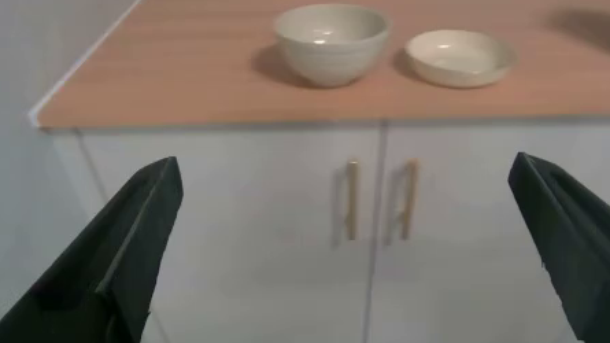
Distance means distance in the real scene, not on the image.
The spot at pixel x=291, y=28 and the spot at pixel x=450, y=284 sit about 47 cm from each other.
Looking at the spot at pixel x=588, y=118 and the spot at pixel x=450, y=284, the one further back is the spot at pixel x=450, y=284.
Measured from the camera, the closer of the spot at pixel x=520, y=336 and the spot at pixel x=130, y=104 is the spot at pixel x=130, y=104.
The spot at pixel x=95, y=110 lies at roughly 50 cm from the camera.
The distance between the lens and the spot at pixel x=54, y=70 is 54 cm.
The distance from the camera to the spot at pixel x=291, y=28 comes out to 58 cm.
